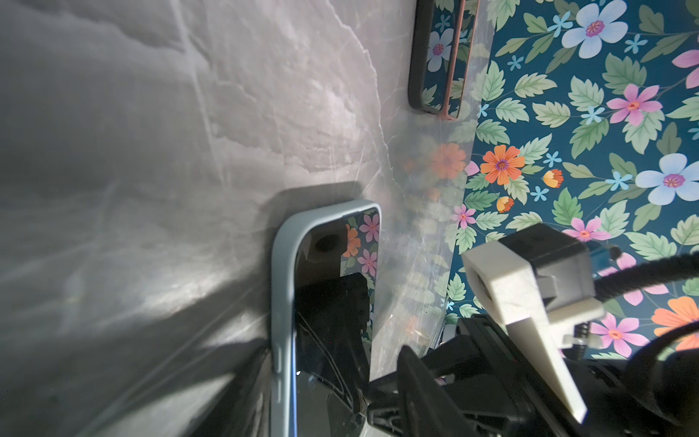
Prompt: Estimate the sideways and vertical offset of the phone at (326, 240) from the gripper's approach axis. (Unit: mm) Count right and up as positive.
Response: [-3, 36]

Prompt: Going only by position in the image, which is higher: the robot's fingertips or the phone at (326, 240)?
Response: the phone at (326, 240)

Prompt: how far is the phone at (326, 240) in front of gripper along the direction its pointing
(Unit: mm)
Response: 25

